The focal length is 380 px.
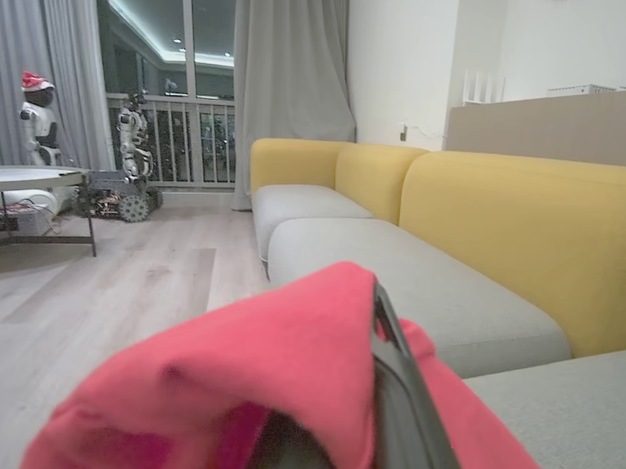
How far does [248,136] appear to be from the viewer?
3.46 m

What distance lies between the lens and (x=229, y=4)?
356.9cm

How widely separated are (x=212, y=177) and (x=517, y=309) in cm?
336.0

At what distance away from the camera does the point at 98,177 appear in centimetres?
299.7

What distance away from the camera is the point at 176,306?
5.363 ft

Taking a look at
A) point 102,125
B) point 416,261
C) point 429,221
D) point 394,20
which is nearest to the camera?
point 416,261

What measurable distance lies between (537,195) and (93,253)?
7.245 feet

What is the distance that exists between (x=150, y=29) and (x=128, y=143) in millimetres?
1264

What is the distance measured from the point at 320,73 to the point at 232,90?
893 millimetres

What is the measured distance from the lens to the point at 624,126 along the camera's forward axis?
0.96 meters

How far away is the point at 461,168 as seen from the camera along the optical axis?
51.28 inches

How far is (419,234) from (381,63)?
5.631 ft

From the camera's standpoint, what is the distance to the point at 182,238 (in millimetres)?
2610

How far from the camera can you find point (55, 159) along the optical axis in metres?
3.05

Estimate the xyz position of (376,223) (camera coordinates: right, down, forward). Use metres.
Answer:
(0.267, -0.044, 1.584)

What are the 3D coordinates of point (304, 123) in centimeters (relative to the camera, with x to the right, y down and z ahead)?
(-6.4, -97.8, 340.6)

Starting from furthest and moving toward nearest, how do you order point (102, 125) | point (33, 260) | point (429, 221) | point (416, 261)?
point (102, 125), point (33, 260), point (429, 221), point (416, 261)

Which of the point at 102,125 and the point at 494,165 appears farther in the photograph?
the point at 102,125

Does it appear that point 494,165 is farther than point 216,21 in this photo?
No

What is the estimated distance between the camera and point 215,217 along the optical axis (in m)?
3.23

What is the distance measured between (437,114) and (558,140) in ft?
2.94

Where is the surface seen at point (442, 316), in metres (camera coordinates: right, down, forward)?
(0.275, 0.175, 0.789)
